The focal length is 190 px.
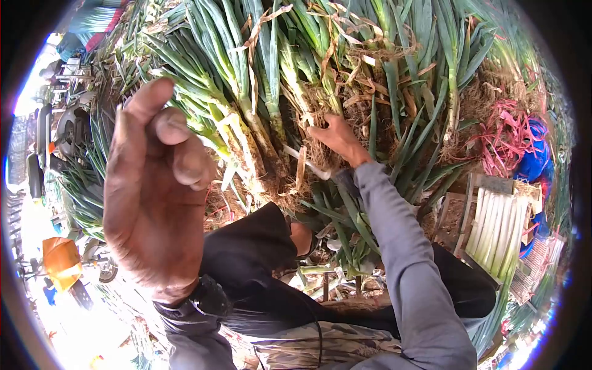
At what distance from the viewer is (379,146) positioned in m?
0.514

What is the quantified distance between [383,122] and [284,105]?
0.319 metres

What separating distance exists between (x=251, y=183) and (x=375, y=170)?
353mm

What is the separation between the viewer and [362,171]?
14.19 inches

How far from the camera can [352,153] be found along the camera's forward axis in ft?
1.222

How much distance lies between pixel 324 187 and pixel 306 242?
188 millimetres

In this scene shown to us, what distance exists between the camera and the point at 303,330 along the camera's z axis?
32.7 centimetres

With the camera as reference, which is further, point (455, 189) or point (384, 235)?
point (455, 189)

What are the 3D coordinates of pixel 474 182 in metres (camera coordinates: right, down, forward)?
(0.565, -0.027, 0.394)

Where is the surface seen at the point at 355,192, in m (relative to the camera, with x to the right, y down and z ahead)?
(0.135, 0.003, 0.410)

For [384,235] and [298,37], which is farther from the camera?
[298,37]

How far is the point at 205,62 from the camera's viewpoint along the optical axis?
1.592 feet

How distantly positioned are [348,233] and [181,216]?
1.764 ft

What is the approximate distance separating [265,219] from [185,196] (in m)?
0.323

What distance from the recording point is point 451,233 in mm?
606

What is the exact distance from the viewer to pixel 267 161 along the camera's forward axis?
22.29 inches

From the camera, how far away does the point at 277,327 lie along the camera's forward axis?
1.012 ft

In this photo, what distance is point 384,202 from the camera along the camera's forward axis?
334mm

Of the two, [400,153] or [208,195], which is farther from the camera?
[208,195]

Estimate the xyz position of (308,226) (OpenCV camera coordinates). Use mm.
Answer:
(45, 115, 613)

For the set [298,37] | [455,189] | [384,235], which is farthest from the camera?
[455,189]

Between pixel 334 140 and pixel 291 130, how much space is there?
9.16 inches

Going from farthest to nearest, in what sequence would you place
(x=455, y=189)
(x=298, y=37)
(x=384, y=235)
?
(x=455, y=189) → (x=298, y=37) → (x=384, y=235)
